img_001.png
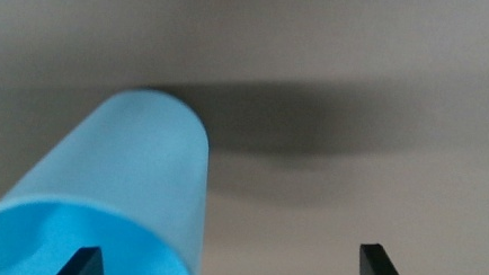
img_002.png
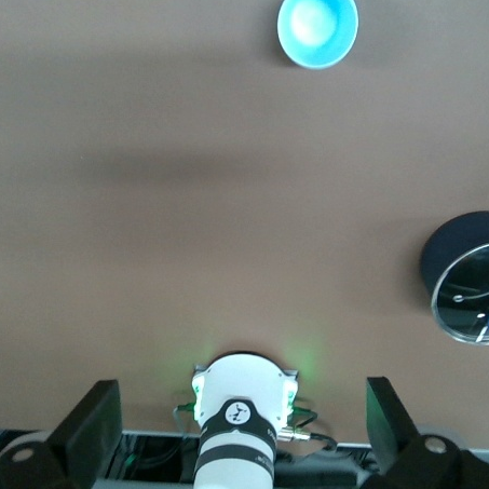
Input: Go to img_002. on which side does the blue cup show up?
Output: right
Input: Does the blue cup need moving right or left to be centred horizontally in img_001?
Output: right
